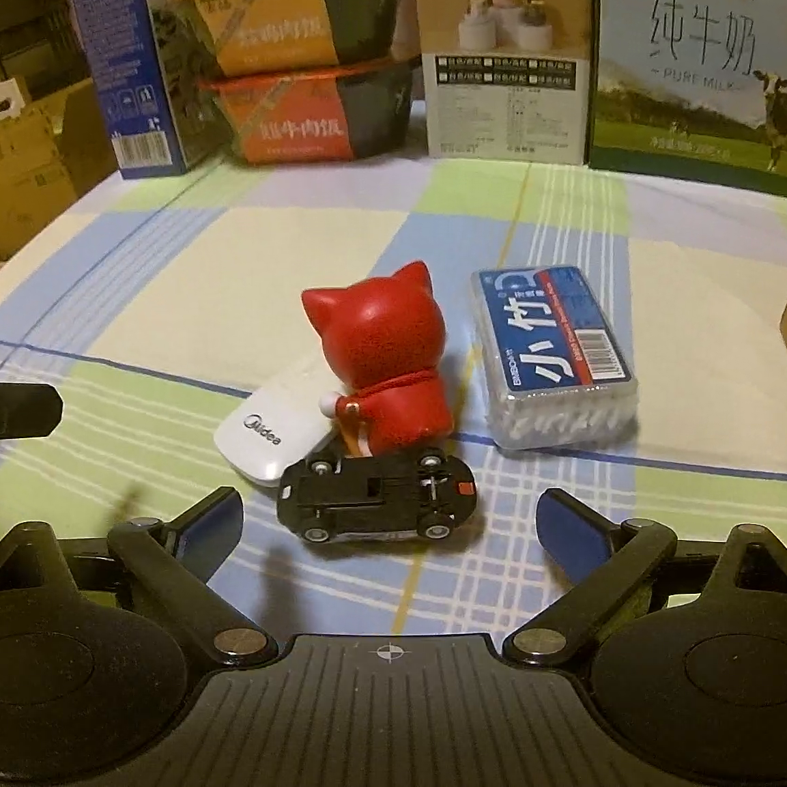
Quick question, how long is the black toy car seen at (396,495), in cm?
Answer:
around 6.4 cm
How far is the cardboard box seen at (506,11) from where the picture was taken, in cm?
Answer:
Roughly 29.1 cm from the viewpoint.
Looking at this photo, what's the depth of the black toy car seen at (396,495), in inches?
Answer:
6.4 in, roughly.
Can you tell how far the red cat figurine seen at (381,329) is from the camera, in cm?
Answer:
Roughly 17.1 cm.
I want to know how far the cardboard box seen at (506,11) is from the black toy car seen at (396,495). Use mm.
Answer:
Best guess: 333 mm.
